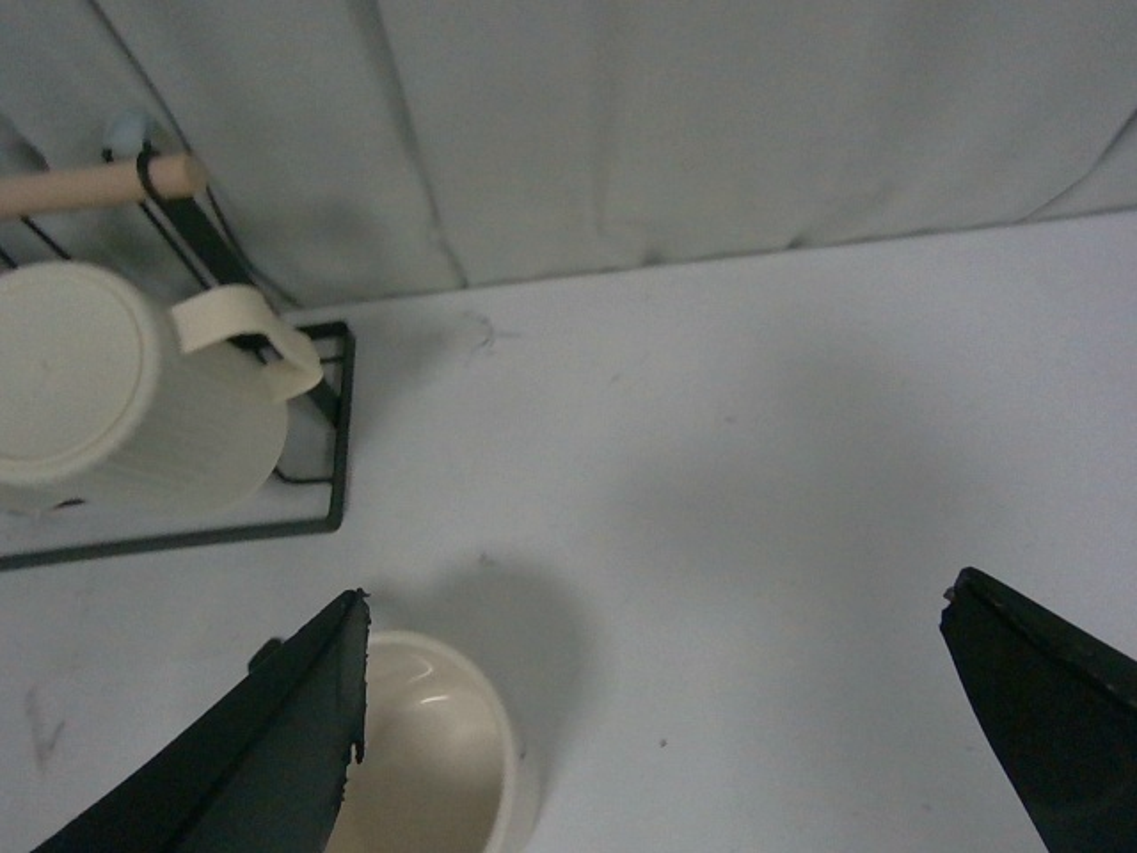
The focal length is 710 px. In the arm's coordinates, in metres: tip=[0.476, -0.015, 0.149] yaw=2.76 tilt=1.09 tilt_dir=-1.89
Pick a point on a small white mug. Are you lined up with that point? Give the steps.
Small white mug: at (132, 407)
Spot straight below the gripper: (642, 785)
Error right in the image ≈ -0.156 m
Error up in the image ≈ 0.090 m
Image right, in the arm's axes = (cos(yaw), sin(yaw)) = (cos(2.76), sin(2.76)) = (-0.928, 0.372)
Image up, in the arm's axes = (-sin(yaw), cos(yaw)) = (-0.372, -0.928)
Move = error right × image right + error up × image up = -0.156 × (-0.928, 0.372) + 0.090 × (-0.372, -0.928) = (0.111, -0.142) m
Target = tip + move = (0.476, -0.015) + (0.111, -0.142) = (0.587, -0.157) m
Distance to move = √(0.111² + (-0.142)²) = 0.180 m
Lined up (within 0.02 m)? 0.180 ≥ 0.02, so no
